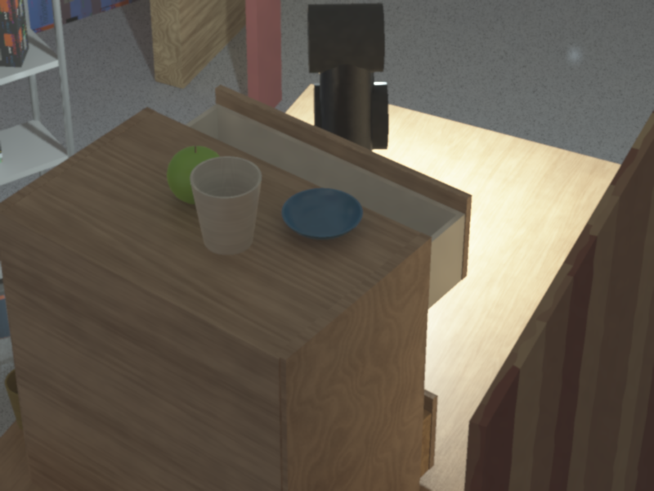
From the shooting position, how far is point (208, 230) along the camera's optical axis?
88.30 inches

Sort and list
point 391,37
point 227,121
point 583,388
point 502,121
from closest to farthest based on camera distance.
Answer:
point 583,388, point 227,121, point 502,121, point 391,37

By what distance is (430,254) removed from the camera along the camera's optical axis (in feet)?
7.58

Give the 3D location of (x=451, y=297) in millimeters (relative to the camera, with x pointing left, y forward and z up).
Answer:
(-202, 2968, -84)

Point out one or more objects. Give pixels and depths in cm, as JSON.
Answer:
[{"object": "cup", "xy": [226, 202], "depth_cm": 219.9}]

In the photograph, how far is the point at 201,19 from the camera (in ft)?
16.07

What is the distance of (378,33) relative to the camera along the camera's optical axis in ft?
8.90

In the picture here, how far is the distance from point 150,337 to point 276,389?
203mm

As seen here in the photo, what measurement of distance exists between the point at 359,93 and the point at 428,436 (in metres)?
0.53

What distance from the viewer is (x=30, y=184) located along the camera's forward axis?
237.9 cm

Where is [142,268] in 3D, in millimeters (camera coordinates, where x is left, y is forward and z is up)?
(226, 2242, -29)

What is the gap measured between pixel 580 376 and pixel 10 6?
1679 mm

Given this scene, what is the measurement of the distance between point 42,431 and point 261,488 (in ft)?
1.37

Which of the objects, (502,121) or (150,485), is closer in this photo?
(150,485)

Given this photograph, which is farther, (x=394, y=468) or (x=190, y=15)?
(x=190, y=15)

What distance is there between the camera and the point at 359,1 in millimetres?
5288

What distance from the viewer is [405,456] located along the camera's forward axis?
248.4 centimetres

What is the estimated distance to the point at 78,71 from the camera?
4.99 meters
